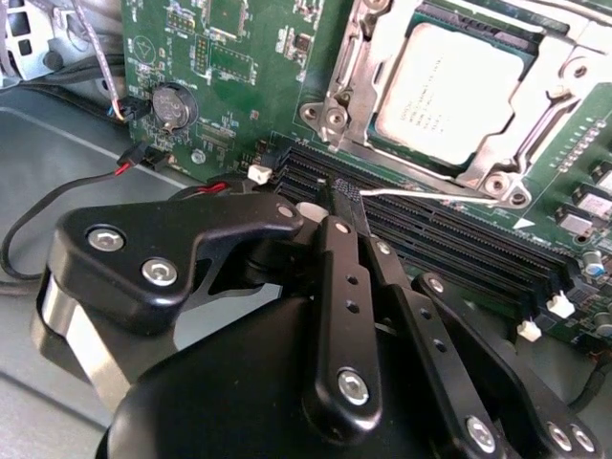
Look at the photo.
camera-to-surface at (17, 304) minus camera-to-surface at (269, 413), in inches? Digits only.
3.1
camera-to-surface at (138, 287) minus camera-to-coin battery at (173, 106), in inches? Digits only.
-4.4
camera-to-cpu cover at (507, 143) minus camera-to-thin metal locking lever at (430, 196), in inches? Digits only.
-1.1
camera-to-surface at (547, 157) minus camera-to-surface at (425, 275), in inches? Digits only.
0.9
